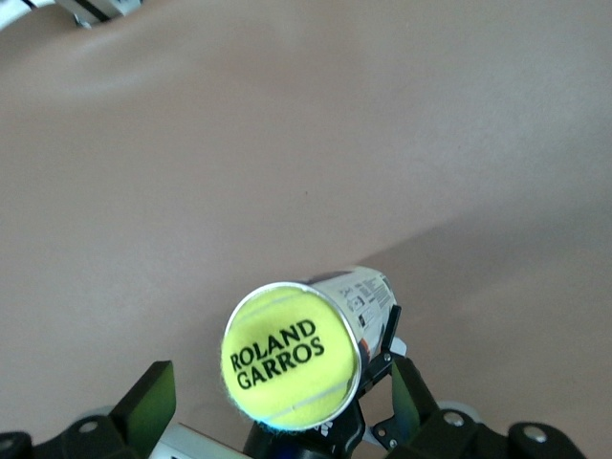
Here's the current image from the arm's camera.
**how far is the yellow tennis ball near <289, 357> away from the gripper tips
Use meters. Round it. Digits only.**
0.01

